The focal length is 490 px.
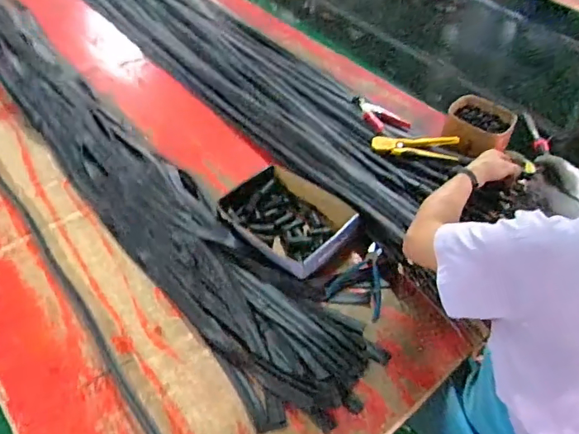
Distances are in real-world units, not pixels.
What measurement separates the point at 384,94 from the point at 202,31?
623mm

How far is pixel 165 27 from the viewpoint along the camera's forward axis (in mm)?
1648

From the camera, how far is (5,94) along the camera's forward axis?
1.407 m

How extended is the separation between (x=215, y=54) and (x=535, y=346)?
4.179ft

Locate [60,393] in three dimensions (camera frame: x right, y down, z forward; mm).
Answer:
(-377, 292, 830)

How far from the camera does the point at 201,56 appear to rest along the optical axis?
5.101 ft

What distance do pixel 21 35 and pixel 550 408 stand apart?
1.706 m

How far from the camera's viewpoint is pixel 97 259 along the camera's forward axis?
102.6 centimetres

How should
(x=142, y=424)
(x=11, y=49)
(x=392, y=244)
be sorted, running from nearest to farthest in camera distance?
(x=142, y=424) → (x=392, y=244) → (x=11, y=49)

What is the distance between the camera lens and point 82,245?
3.453 ft

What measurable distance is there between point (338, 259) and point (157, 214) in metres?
0.404

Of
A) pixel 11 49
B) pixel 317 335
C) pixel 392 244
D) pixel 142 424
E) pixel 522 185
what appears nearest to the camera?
pixel 142 424

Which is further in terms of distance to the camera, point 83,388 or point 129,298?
point 129,298

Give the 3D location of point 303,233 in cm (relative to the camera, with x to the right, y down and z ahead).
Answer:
(3.0, 3.6, 105.6)

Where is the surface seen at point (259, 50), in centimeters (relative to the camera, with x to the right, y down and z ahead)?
(-9.2, -52.2, 155.3)

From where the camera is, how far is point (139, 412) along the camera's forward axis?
2.634ft

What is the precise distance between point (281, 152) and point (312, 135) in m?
0.095

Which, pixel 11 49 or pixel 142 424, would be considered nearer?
pixel 142 424

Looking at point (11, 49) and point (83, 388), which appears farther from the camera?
point (11, 49)

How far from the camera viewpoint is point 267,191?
3.664ft

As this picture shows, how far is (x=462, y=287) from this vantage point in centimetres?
70.6

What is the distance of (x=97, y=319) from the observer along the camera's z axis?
0.922 metres

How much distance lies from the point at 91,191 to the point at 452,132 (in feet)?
2.991
